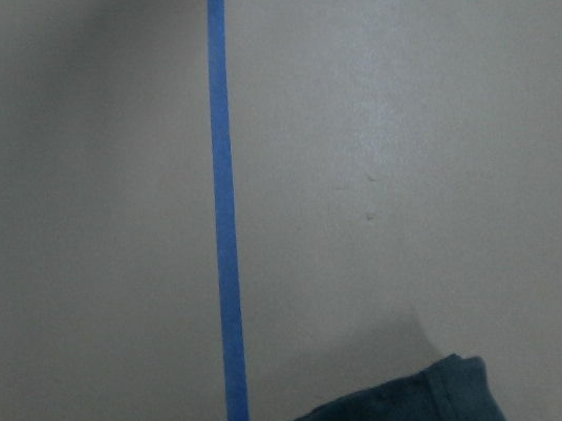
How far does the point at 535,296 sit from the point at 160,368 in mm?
186

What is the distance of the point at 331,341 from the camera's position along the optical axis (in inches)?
9.19

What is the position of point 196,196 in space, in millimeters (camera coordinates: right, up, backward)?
(-44, 7, -249)

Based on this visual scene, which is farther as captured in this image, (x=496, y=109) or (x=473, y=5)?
(x=473, y=5)

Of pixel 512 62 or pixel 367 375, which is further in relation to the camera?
pixel 512 62

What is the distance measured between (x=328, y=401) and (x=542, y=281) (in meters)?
0.12

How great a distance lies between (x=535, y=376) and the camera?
0.768 ft

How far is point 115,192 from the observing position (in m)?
0.25

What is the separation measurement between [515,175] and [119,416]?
9.16 inches

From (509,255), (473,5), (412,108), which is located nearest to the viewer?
(509,255)

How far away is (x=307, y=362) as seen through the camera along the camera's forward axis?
230 millimetres

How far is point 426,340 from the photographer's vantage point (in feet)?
0.77

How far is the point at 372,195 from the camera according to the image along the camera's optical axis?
0.838 feet

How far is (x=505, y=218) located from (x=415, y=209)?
4.7 cm

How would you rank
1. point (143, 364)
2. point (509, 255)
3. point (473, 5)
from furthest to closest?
point (473, 5), point (509, 255), point (143, 364)

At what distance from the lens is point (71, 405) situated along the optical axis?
21.8 cm

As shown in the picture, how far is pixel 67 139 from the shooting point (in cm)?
25.6

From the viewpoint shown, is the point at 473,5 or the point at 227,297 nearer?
the point at 227,297

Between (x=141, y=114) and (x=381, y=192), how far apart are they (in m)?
0.14

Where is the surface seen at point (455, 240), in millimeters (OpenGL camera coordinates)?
(89, -15, -252)

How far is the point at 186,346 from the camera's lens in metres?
0.23

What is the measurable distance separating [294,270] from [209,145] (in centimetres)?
8.1

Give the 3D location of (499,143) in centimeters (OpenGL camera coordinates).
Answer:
(11.9, 3.6, -26.8)
